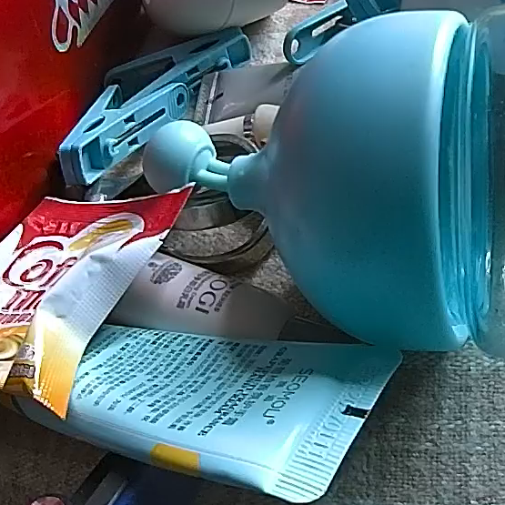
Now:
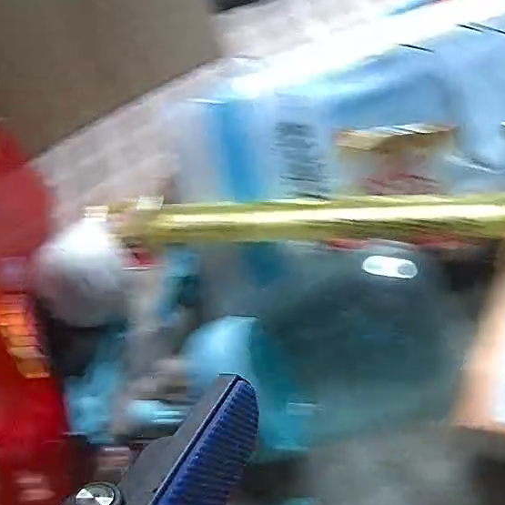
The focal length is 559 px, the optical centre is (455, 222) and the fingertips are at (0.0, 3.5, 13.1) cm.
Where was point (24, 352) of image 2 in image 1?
[67, 13]
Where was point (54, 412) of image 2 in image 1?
[59, 122]
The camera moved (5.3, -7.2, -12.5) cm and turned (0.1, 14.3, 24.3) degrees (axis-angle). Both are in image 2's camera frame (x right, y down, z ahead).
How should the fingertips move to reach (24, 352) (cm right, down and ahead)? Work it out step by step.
Same point in image 1: (67, 13)
Lens distortion: too large to triangulate
Estimated depth ≈ 22.8 cm
Right of the camera ≈ -23.2 cm
Down from the camera ≈ 7.0 cm
From the fingertips = (right, down, depth) − fingertips = (-23.2, 7.0, 22.8) − (0.0, 3.5, 13.1) = (-23.2, 3.5, 9.7) cm
Between the fingers? no
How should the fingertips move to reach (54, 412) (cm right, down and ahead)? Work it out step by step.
Same point in image 1: (59, 122)
Lens distortion: too large to triangulate
Estimated depth ≈ 23.3 cm
Right of the camera ≈ -21.8 cm
Down from the camera ≈ 10.4 cm
From the fingertips = (right, down, depth) − fingertips = (-21.8, 10.4, 23.3) − (0.0, 3.5, 13.1) = (-21.8, 6.9, 10.2) cm
Between the fingers? no
